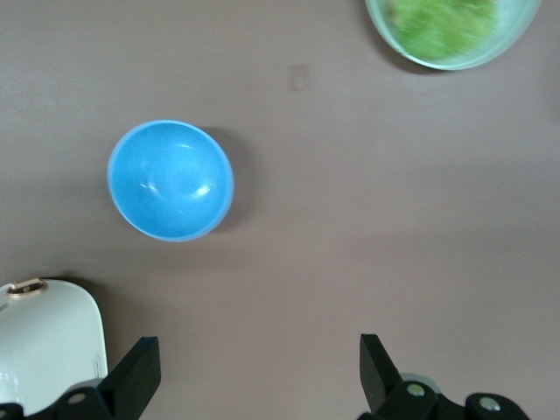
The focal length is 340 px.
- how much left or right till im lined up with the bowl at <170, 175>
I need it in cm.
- 12.9 cm left.
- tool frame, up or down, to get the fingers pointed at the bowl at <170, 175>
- Up.
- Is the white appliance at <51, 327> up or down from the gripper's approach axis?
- Down.
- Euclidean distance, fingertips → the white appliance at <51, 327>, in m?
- Approx. 0.336 m.
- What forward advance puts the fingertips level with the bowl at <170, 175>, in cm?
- Approx. 26.1 cm.
